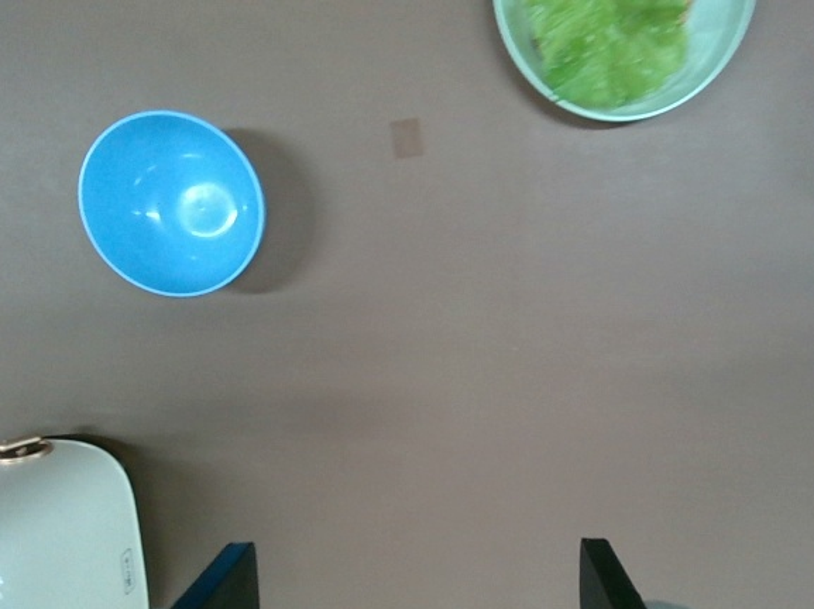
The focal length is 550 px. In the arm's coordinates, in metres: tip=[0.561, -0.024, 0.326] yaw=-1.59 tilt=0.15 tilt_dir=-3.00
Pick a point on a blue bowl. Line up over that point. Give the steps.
Blue bowl: pixel (171, 196)
Spot straight below the gripper: (434, 327)
Gap right in the picture ≈ -0.213 m
Gap up in the picture ≈ 0.116 m
Picture right, in the arm's axes = (cos(yaw), sin(yaw)) = (cos(-1.59), sin(-1.59)) = (-0.019, -1.000)
Picture up, in the arm's axes = (-sin(yaw), cos(yaw)) = (1.000, -0.019)
Move = gap right × picture right + gap up × picture up = -0.213 × (-0.019, -1.000) + 0.116 × (1.000, -0.019) = (0.120, 0.211) m
New position = tip + move = (0.561, -0.024) + (0.120, 0.211) = (0.681, 0.187) m
Distance to move = √(0.120² + 0.211²) = 0.243 m
Already lined up (within 0.02 m)? 0.243 ≥ 0.02, so no
